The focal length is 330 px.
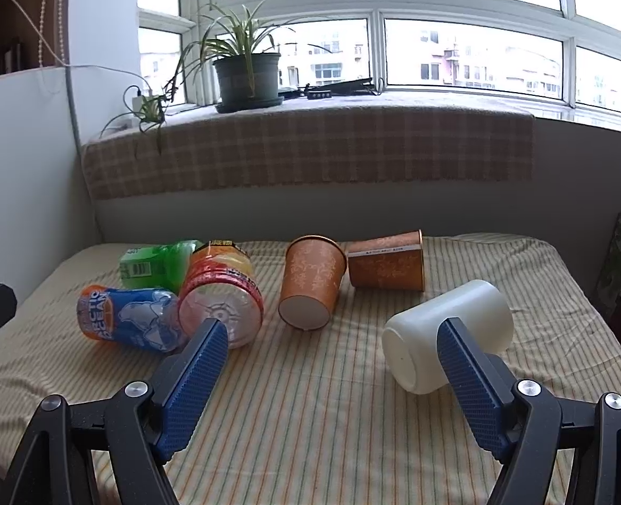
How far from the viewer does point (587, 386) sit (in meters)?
0.20

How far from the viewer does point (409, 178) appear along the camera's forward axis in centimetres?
53.7

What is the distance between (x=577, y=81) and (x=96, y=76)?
1.79 meters

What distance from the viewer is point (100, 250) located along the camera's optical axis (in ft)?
1.79

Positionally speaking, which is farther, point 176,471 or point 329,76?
point 329,76

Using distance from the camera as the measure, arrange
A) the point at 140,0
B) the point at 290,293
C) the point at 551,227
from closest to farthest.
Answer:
the point at 290,293
the point at 551,227
the point at 140,0

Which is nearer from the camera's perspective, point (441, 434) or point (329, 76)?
point (441, 434)

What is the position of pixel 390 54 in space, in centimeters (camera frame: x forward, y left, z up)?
(109.0, -30.4, 77.6)

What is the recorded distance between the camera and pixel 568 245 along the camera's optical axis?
1.819ft

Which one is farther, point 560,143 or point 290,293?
point 560,143

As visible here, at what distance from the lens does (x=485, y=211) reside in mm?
542

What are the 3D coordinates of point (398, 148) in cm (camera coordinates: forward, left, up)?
(51.6, -14.7, 17.4)

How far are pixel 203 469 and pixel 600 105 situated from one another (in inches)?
72.96

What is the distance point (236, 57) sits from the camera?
0.56m

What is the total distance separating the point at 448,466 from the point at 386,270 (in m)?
0.22

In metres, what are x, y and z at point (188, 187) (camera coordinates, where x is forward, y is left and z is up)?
(0.597, 0.237, 0.122)

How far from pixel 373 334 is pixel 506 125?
0.43 m

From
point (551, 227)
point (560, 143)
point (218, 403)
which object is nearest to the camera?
point (218, 403)

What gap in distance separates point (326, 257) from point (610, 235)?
0.70 meters

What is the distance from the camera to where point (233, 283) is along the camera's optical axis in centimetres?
28.6

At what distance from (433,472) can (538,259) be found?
33.6 centimetres

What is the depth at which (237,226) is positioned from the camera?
617mm

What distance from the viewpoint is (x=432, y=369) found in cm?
21.6
